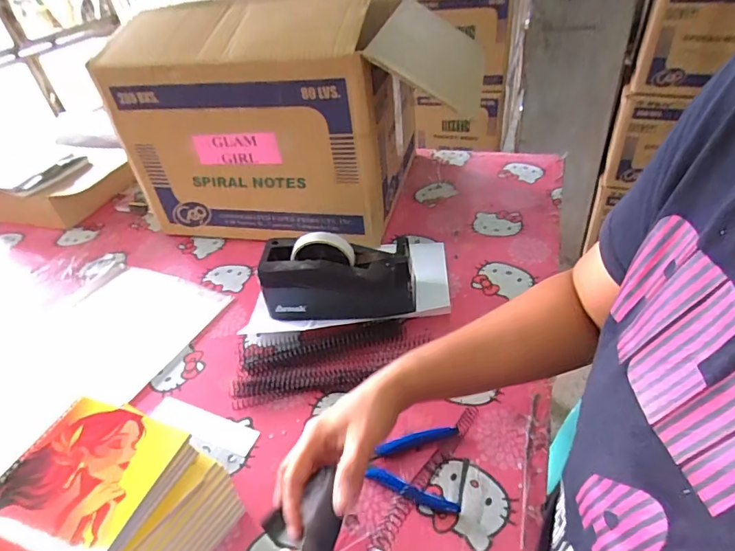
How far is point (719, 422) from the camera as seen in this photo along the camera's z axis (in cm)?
19.3

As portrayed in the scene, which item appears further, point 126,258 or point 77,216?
point 77,216

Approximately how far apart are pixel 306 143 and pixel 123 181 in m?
0.499

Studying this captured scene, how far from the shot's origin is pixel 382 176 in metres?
0.718

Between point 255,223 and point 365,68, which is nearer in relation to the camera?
point 365,68

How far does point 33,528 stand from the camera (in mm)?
387

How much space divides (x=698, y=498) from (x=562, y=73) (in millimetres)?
1482

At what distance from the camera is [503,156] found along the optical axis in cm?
95.5

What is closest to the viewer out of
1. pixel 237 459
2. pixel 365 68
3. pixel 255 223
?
pixel 237 459

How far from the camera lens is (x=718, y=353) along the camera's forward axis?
199 mm

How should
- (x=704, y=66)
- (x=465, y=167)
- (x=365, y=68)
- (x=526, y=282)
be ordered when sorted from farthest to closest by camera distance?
(x=704, y=66), (x=465, y=167), (x=526, y=282), (x=365, y=68)

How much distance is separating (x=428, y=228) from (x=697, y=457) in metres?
0.601

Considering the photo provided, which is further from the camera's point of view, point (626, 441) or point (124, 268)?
point (124, 268)

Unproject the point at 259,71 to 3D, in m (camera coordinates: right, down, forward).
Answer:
(-0.143, -0.273, 0.625)

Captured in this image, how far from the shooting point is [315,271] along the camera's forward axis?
59.4cm

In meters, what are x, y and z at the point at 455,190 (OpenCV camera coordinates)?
(0.163, -0.158, 0.871)

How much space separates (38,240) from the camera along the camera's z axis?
2.963ft

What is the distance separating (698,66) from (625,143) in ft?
0.813

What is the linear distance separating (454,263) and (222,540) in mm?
463

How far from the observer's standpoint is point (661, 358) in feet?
0.734

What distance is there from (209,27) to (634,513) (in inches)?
32.55

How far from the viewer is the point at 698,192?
0.226 m

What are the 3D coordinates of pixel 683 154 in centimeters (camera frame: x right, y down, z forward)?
(16.7, -6.4, 24.8)
